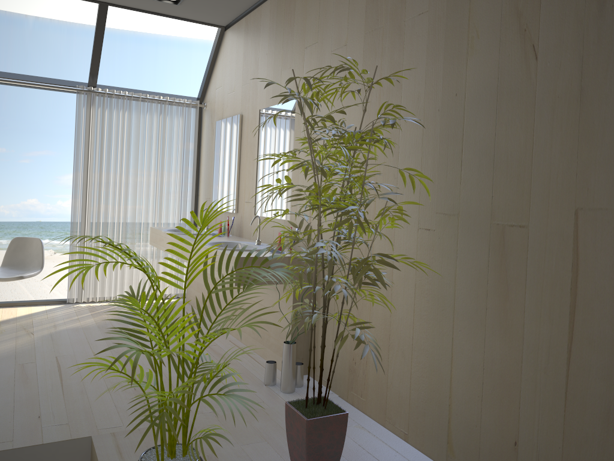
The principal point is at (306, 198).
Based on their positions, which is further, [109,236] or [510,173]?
[109,236]

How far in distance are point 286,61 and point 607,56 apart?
250 cm

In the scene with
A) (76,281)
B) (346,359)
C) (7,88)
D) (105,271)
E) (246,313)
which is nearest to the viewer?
(105,271)

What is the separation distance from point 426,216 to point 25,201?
14042 mm

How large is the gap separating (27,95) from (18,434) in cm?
1357

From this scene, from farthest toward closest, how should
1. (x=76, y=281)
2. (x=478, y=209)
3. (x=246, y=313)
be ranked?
(x=76, y=281) > (x=246, y=313) > (x=478, y=209)

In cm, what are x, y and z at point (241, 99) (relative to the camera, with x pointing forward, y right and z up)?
(469, -58, 87)

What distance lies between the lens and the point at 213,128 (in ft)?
17.6

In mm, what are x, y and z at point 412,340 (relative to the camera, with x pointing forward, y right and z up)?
(2562, 508, -682)

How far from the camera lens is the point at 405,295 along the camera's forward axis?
8.59ft

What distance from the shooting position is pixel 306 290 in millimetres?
3145

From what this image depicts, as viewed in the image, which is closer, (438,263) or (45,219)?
(438,263)

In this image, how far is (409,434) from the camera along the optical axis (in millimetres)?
2554

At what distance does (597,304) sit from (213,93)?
4.35 metres

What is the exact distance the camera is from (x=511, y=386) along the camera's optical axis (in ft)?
6.71

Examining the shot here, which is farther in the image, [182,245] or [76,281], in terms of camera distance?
[76,281]

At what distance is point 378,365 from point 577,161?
1492 millimetres

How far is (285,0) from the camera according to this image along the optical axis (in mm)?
3984

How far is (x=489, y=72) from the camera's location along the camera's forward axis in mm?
2202

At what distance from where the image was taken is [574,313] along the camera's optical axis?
71.9 inches

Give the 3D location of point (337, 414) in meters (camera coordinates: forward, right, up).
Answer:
(2.20, 0.13, -0.89)

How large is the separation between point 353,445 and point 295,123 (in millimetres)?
2120

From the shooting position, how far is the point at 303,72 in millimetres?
3679
